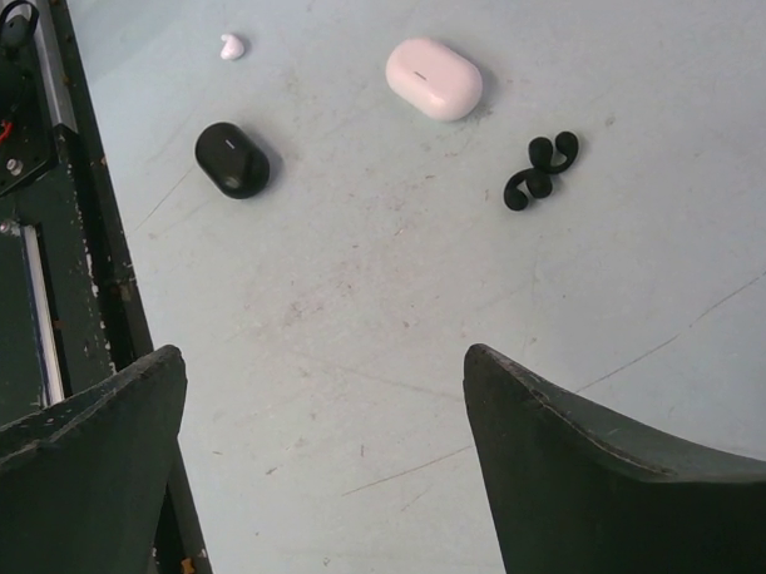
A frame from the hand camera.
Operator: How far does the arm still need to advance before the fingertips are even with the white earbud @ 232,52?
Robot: Roughly 0.322 m.
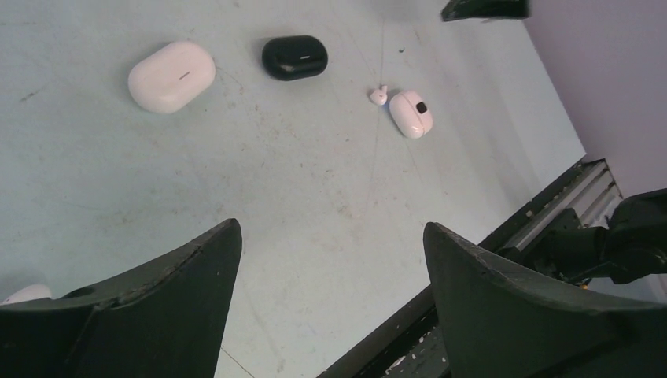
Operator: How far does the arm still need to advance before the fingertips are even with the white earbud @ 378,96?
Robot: Roughly 0.229 m.
